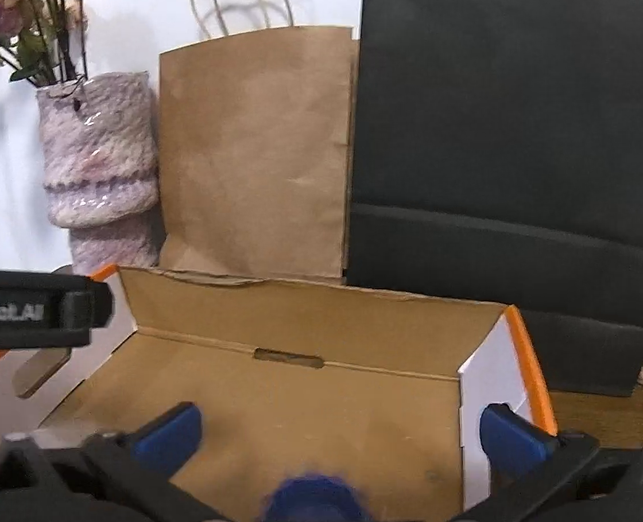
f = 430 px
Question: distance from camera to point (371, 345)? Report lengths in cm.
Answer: Roughly 31.8 cm

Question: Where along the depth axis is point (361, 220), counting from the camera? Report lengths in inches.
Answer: Roughly 12.0 in

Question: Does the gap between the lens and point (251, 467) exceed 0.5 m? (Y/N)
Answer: N

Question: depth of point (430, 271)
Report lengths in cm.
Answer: Roughly 30.3 cm

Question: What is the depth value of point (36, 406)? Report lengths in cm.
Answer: Roughly 24.8 cm

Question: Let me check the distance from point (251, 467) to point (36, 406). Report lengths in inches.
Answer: Roughly 6.7 in

